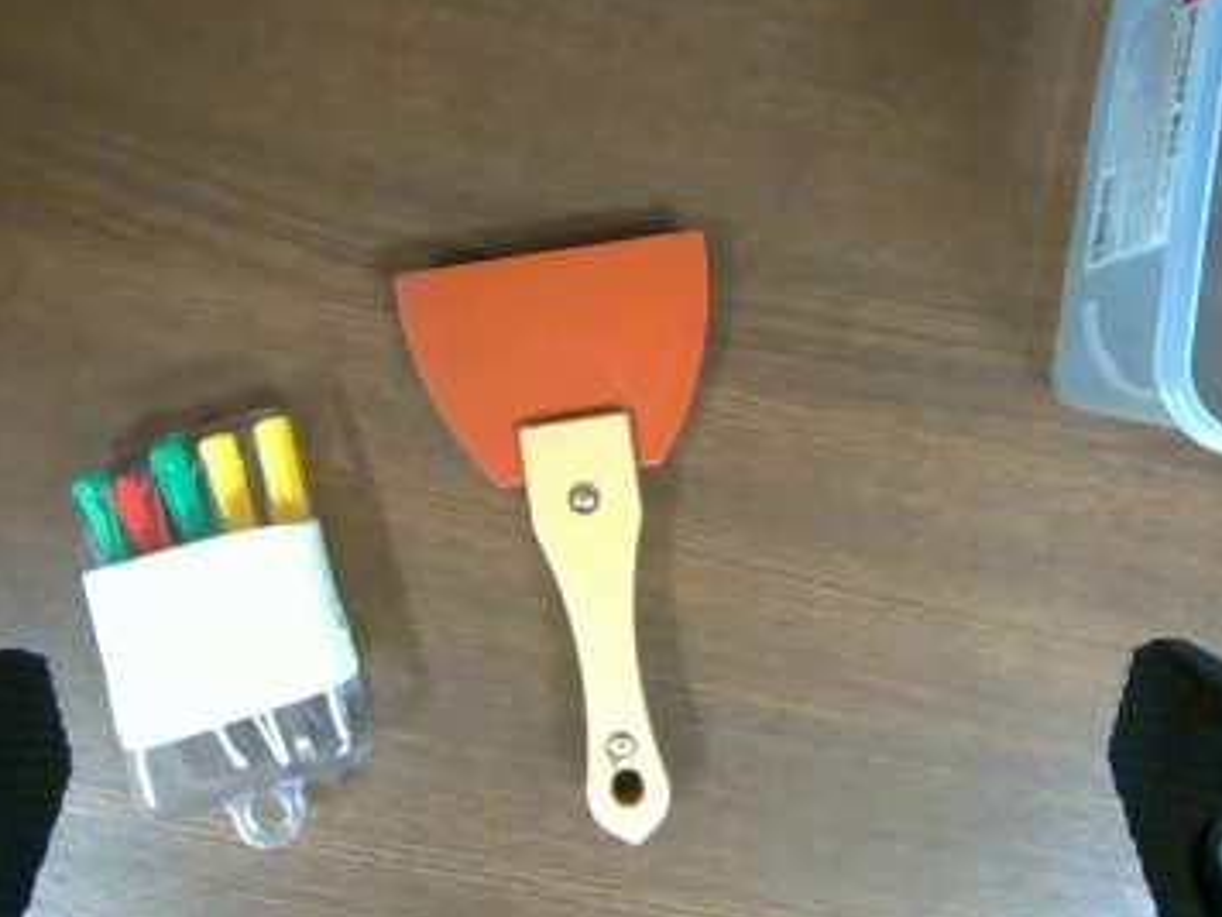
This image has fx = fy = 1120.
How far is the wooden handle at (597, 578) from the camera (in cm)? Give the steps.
True size ≈ 12.8 cm
Opposite edges: (571, 419), (641, 839)
Size in the image = √((641 − 571)² + (839 − 419)²) = 426 px
Depth = focal length × true size ÷ size in the image = 1120 × 12.8 ÷ 426 = 33.7 cm
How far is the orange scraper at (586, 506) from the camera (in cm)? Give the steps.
True size ≈ 18.2 cm
Opposite edges: (548, 252), (637, 842)
Size in the image = √((637 − 548)² + (842 − 252)²) = 597 px
Depth = focal length × true size ÷ size in the image = 1120 × 18.2 ÷ 597 = 34.1 cm
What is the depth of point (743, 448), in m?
0.36
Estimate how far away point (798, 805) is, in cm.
35.0
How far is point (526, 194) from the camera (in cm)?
36.9
